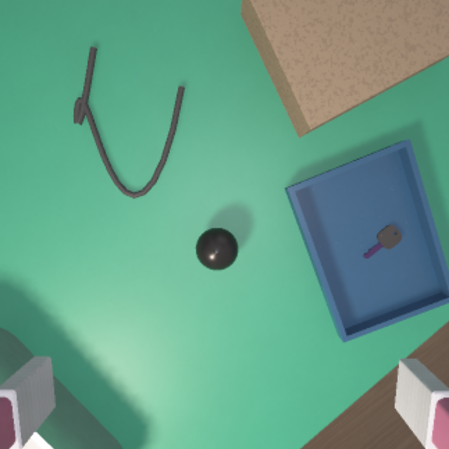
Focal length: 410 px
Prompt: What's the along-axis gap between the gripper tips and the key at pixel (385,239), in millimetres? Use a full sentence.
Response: For the fingertips to be even with the key at pixel (385,239), the arm must advance 280 millimetres.

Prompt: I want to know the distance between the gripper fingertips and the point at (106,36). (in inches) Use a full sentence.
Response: The distance from the fingertips to the point at (106,36) is 14.1 inches.

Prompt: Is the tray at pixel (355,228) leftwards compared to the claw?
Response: nope

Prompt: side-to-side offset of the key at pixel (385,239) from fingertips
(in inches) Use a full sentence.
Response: The side-to-side move that centers the gripper on the key at pixel (385,239) is 6.0 inches to the right.

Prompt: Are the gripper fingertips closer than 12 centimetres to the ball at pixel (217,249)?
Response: nope

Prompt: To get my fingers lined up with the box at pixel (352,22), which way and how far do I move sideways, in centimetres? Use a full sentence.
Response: The side-to-side move that centers the gripper on the box at pixel (352,22) is 9.4 centimetres to the right.

